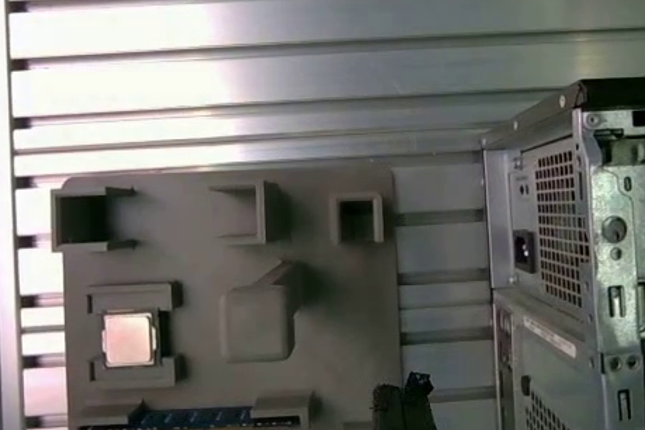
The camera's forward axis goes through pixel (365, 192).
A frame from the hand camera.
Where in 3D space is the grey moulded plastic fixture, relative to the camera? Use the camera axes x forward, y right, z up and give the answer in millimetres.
(368, -27, -70)
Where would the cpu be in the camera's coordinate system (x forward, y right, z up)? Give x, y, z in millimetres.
(350, -149, -93)
